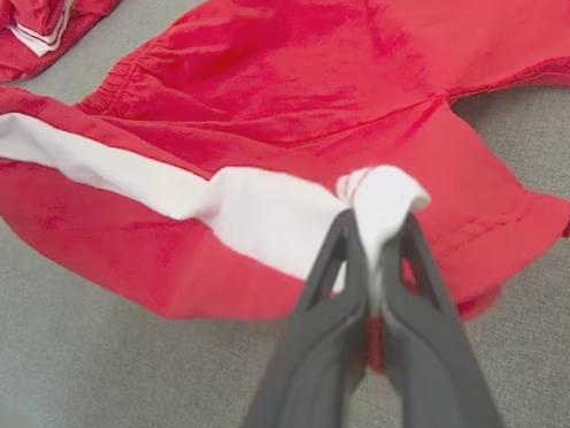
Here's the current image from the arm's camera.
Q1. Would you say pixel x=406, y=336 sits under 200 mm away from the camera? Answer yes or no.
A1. yes

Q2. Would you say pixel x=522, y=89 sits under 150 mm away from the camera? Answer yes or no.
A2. no

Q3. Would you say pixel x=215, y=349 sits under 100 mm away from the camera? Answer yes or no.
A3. no

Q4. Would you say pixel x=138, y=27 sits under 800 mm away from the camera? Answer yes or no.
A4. yes

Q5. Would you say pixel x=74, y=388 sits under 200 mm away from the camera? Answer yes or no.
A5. no

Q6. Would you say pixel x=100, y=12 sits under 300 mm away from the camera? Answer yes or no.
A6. no

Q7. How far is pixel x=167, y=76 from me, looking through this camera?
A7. 364 mm

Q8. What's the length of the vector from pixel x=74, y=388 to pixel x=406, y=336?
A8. 309 mm

